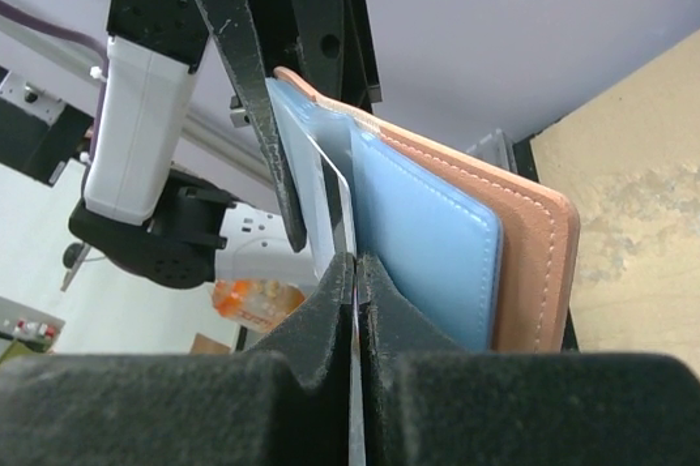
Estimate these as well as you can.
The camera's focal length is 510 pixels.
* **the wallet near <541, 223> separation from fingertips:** 6.3 centimetres.
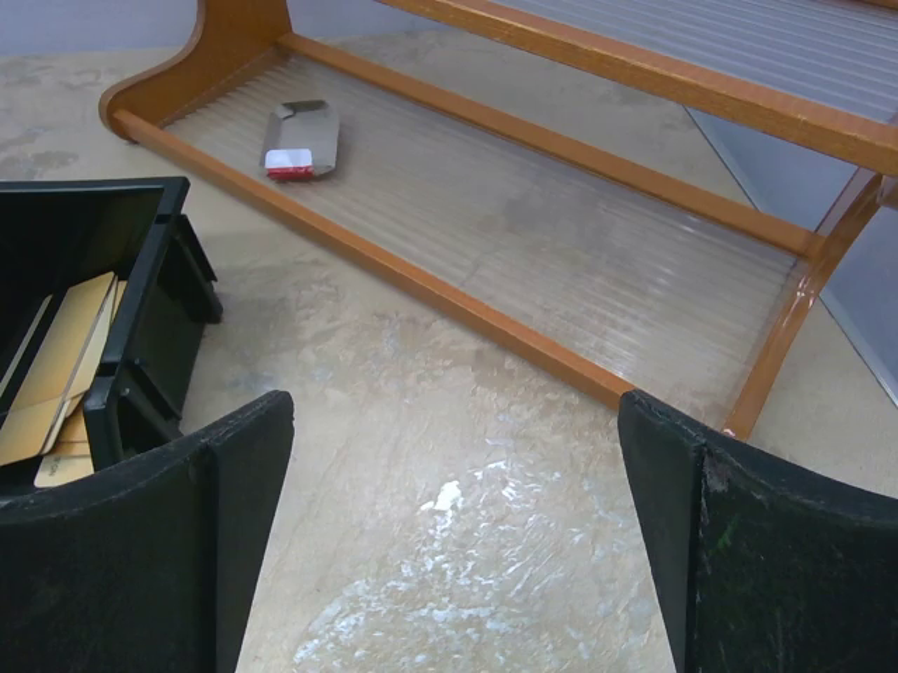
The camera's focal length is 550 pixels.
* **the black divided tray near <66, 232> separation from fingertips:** 26.9 centimetres.
